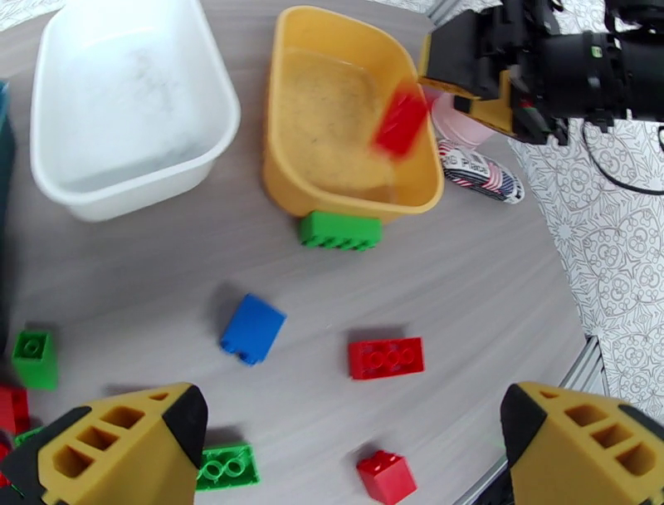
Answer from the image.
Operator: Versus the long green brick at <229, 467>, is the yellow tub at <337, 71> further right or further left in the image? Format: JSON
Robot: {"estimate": "right"}
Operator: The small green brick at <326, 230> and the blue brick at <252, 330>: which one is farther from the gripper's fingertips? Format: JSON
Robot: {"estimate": "small green brick"}
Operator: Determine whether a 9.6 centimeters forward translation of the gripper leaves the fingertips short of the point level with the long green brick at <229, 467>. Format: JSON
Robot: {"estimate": false}
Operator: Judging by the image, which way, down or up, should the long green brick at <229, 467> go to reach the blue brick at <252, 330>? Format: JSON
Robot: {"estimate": "up"}
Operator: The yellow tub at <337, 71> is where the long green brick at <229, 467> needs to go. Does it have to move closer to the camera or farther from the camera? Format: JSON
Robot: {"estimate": "farther"}
